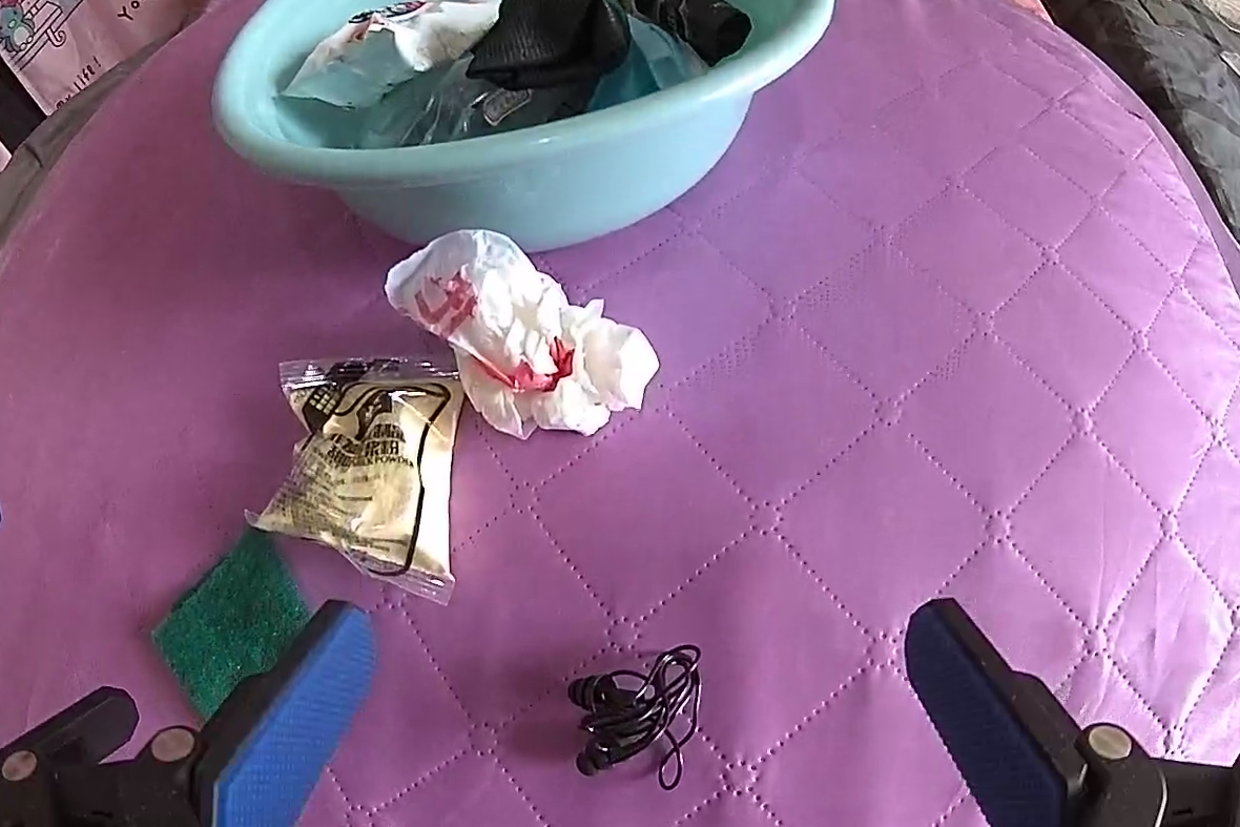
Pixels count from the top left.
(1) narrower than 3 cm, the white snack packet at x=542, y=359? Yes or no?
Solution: no
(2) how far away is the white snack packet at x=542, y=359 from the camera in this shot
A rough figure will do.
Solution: 20 cm
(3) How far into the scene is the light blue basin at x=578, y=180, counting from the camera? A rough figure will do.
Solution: 21 cm
